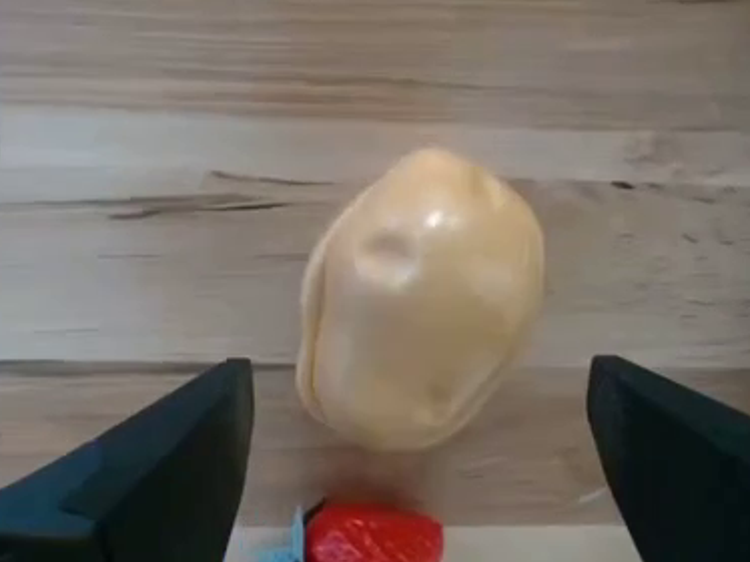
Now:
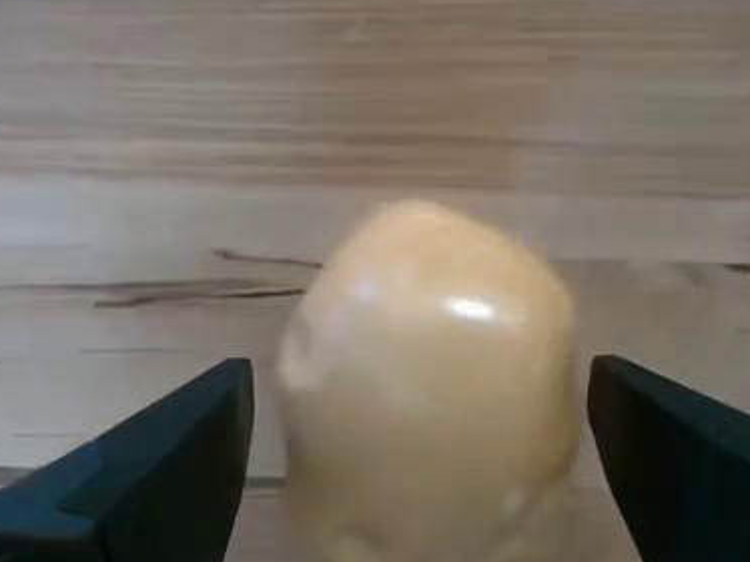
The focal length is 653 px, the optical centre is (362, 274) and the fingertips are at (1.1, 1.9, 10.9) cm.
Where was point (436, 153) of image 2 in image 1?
[388, 93]
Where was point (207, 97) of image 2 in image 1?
[206, 45]
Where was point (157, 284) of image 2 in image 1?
[161, 199]
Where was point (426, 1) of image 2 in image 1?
out of view
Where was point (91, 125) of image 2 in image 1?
[110, 66]
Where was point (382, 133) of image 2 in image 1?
[345, 76]
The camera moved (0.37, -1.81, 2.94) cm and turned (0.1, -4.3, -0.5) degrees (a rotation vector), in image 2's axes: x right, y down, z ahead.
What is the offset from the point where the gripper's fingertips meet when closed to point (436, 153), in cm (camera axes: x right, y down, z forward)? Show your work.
In image 1: (388, 93)
Lens distortion: small
Without the rotation = (388, 93) rotated by (-0.1, 4.3, 0.5) degrees = (439, 94)
Disparity in y = 94 − 153 = -59 px
Pixels from centre = 94 − 274 = -180 px
Depth = (focal length × move down − pixels from centre × move ahead) ÷ disparity = (653 × (-1.81) − (-180) × 2.94) ÷ (-59) = (-1181.93 − (-529.2)) ÷ (-59) = -652.73 ÷ (-59) = 11.1 cm
Right of the camera = (x − centre x) × depth ÷ focal length = (436 − 362) × 11.1 ÷ 653 = 1.3 cm
Down from the camera = (y − centre y) × depth ÷ focal length = (153 − 274) × 11.1 ÷ 653 = -2.1 cm
Offset = (right, down, depth) − fingertips = (1.3, -2.1, 11.1) − (1.1, 1.9, 10.9) = (0.2, -4.0, 0.2) cm
Between the fingers? no
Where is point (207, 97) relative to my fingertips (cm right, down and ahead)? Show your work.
In image 1: (206, 45)
Lens distortion: small
Without the rotation = (206, 45) rotated by (-0.1, 4.3, 0.5) degrees = (259, 49)
Disparity in x = 259 − 207 = 52 px
Pixels from centre = 259 − 362 = -103 px
Depth = (focal length × move right − pixels from centre × move ahead) ÷ disparity = (653 × 0.37 − (-103) × 2.94) ÷ 52 = (241.61 − (-302.82)) ÷ 52 = 544.43 ÷ 52 = 10.5 cm
Right of the camera = (x − centre x) × depth ÷ focal length = (207 − 362) × 10.5 ÷ 653 = -2.5 cm
Down from the camera = (y − centre y) × depth ÷ focal length = (97 − 274) × 10.5 ÷ 653 = -2.8 cm
Offset = (right, down, depth) − fingertips = (-2.5, -2.8, 10.5) − (1.1, 1.9, 10.9) = (-3.6, -4.7, -0.4) cm
Between the fingers? no
